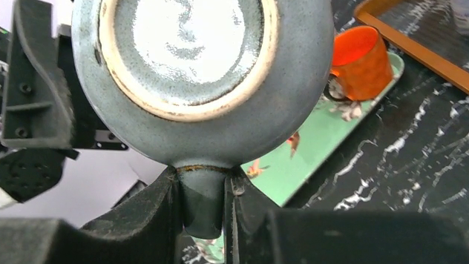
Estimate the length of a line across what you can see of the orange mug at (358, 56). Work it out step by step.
Physical size ~ 11.6 cm
Edge pixels: (358, 26), (358, 101)
Apparent size = 101 - 26 = 75 px
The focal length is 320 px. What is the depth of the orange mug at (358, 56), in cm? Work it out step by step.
Distance from the camera = focal length * physical size / apparent size = 320 * 11.6 / 75 = 49.5 cm
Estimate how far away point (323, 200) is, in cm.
45.2
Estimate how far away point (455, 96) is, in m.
0.429
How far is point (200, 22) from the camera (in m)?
0.092
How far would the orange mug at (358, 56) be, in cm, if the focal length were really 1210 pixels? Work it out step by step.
Distance from the camera = focal length * physical size / apparent size = 1210 * 11.6 / 75 = 187.1 cm
